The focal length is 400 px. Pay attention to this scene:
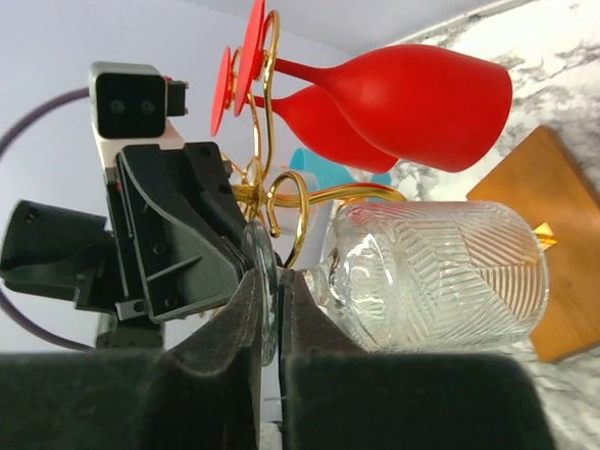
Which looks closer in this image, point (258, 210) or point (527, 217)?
point (258, 210)

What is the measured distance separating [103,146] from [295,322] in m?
0.202

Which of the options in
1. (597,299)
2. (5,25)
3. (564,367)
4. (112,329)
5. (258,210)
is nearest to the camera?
(258,210)

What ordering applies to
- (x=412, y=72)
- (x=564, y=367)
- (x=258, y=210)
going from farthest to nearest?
1. (x=564, y=367)
2. (x=258, y=210)
3. (x=412, y=72)

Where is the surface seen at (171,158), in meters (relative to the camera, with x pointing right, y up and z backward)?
(-0.075, 0.039, -0.232)

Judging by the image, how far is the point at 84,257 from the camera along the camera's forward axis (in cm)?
28.1

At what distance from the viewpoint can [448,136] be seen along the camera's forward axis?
10.36 inches

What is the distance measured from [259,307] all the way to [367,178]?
2.285 feet

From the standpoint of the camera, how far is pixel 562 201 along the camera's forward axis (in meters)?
0.386

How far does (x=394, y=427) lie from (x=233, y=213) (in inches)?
7.04

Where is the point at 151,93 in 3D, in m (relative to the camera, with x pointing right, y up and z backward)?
(-0.092, 0.081, -0.245)

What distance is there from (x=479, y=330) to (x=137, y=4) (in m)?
0.858

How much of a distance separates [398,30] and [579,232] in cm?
52.0

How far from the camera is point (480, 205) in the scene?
0.173 meters

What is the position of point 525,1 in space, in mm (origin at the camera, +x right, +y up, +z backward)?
(278, 277, -492)

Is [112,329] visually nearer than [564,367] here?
Yes

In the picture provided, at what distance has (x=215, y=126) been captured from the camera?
13.34 inches

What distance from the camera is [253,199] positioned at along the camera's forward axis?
0.293 meters

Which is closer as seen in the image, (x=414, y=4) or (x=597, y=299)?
(x=597, y=299)

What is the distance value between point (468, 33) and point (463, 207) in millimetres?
520

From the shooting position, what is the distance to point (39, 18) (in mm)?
716

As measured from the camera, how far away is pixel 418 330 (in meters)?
0.143

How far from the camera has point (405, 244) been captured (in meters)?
0.146
